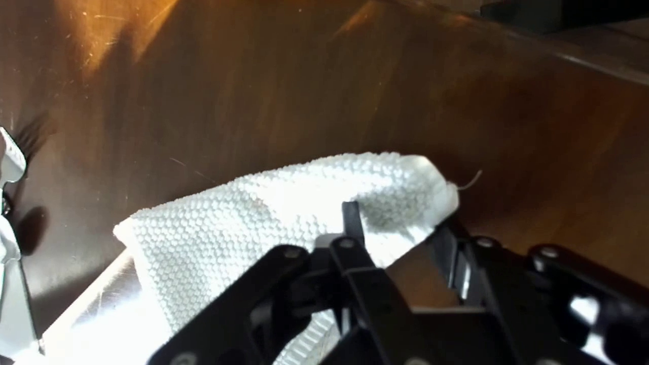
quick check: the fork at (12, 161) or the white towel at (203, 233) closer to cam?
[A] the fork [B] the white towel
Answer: [B] the white towel
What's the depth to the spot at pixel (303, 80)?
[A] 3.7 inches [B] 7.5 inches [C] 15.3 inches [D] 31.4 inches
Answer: [B] 7.5 inches
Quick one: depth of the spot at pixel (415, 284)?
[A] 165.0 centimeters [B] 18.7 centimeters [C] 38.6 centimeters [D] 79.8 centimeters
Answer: [B] 18.7 centimeters
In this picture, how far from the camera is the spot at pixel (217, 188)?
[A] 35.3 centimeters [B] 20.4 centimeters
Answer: [B] 20.4 centimeters
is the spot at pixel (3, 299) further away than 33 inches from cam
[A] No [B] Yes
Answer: [A] No
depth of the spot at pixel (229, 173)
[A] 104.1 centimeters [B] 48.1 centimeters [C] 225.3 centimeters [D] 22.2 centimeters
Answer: [D] 22.2 centimeters
